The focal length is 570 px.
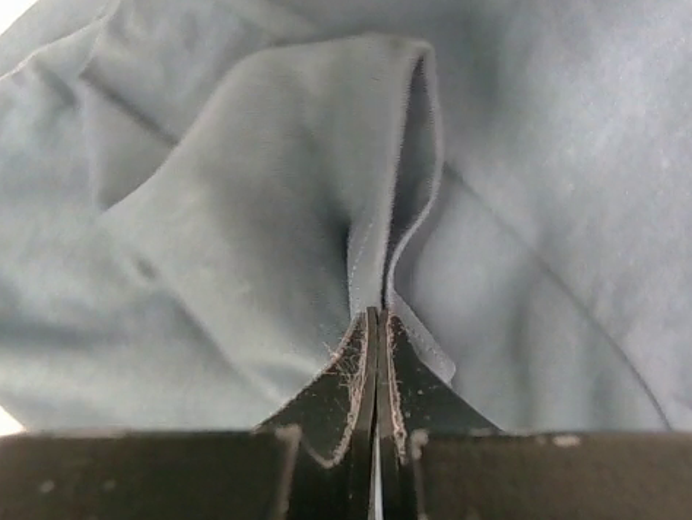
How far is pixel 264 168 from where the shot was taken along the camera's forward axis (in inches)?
6.69

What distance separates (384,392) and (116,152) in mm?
130

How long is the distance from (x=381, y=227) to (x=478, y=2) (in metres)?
0.07

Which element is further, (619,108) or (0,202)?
(0,202)

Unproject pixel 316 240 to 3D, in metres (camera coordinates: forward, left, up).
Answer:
(0.169, 0.009, 0.006)

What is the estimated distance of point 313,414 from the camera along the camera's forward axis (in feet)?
0.28

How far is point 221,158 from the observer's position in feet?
0.56

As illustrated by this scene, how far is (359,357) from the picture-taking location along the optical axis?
0.371 feet

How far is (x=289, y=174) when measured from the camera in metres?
0.17

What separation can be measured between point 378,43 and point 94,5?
9.9cm

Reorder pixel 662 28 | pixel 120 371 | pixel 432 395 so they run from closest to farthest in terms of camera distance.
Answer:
1. pixel 432 395
2. pixel 662 28
3. pixel 120 371

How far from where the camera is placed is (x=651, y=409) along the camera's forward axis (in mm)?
155

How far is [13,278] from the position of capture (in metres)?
0.19

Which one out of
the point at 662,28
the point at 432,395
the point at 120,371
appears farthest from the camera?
the point at 120,371

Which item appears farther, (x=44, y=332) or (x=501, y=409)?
(x=44, y=332)

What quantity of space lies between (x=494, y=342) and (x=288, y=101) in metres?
0.09

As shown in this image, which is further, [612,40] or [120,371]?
[120,371]

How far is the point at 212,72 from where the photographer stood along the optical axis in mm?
182

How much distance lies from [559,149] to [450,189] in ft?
0.11

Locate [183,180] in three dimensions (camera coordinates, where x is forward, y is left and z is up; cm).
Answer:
(17.3, 4.8, 2.4)

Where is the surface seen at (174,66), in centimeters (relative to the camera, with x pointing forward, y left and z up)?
(18.4, 5.4, 6.2)

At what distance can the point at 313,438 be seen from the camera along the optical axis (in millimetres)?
75

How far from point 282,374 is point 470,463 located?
0.14m
